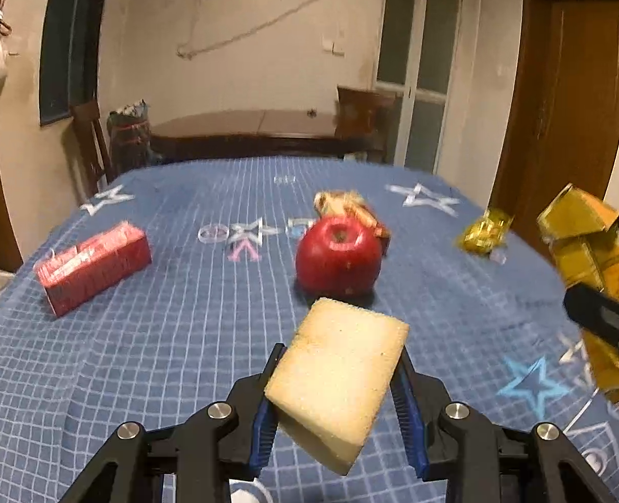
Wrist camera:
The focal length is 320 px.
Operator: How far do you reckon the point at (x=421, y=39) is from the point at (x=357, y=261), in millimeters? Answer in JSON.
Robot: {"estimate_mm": 2447}
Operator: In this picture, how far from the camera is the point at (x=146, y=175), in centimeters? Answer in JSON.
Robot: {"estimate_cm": 60.6}
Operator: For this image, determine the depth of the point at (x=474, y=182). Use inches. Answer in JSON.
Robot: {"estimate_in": 83.5}
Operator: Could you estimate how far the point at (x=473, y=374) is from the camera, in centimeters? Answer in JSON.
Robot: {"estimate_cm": 21.0}
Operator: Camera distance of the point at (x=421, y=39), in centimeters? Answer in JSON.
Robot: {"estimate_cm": 188.9}
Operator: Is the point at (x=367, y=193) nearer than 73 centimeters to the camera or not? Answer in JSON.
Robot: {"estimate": true}
